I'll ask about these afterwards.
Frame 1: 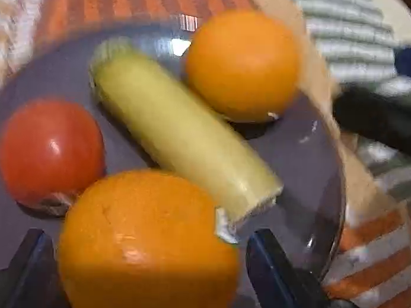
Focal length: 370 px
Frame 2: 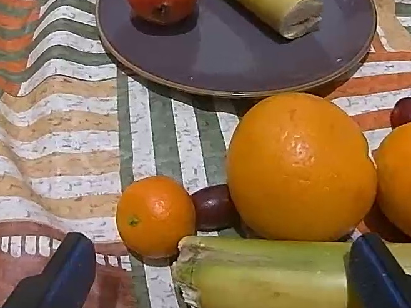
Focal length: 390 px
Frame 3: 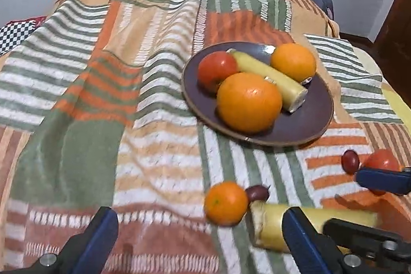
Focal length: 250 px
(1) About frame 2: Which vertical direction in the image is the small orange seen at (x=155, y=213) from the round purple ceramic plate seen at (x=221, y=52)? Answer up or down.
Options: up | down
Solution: down
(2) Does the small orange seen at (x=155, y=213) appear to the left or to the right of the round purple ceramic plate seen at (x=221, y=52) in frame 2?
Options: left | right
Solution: left
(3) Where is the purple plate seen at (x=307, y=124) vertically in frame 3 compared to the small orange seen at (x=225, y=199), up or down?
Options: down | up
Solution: up
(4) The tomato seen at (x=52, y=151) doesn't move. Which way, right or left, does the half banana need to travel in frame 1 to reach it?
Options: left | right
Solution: left
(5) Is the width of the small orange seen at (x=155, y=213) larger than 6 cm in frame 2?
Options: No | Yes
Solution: No
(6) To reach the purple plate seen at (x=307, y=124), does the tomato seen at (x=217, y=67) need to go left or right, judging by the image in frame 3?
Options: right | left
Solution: right
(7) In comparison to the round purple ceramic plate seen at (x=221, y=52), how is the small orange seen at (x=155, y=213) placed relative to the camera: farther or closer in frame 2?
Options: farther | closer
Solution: closer
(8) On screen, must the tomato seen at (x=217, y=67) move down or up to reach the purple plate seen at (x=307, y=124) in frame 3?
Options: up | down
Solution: down
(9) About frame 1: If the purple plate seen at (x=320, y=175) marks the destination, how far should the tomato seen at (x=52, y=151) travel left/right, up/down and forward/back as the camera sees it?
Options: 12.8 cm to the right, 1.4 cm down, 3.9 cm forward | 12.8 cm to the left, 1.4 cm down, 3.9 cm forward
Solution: 12.8 cm to the right, 1.4 cm down, 3.9 cm forward
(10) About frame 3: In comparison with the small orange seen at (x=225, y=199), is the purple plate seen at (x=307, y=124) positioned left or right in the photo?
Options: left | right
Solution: right
